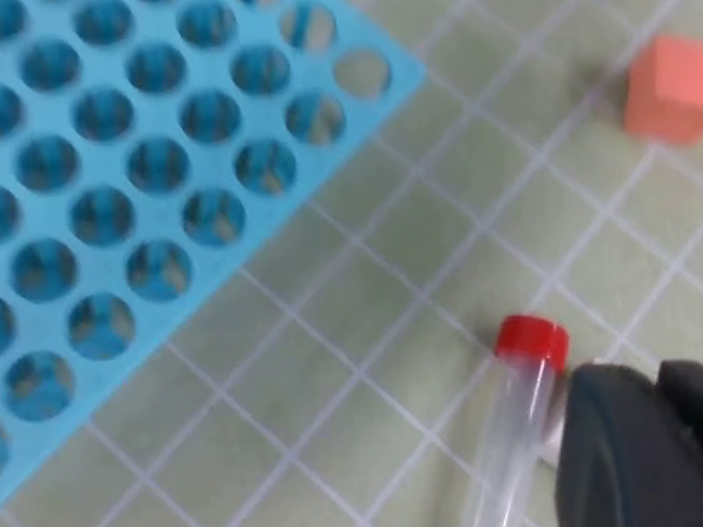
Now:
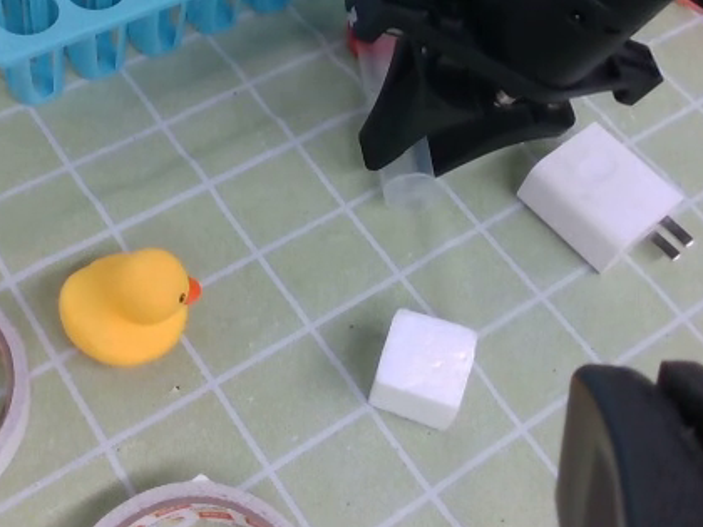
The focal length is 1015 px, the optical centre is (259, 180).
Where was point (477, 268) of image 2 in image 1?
out of view
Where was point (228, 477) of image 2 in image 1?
out of view
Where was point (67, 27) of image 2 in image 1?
[25, 456]
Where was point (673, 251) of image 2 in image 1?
hidden
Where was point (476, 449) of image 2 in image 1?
out of view
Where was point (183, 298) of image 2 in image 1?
out of view
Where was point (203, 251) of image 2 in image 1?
out of view
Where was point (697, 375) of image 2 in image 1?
on the gripper
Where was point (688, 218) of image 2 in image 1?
hidden
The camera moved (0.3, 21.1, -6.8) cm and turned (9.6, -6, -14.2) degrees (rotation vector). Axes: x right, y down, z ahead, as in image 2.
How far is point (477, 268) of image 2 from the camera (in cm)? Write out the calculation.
In image 1: out of view, so can't triangulate
Depth ≈ 45.5 cm
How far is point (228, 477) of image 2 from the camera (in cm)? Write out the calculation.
In image 1: out of view, so can't triangulate
Depth ≈ 38.7 cm
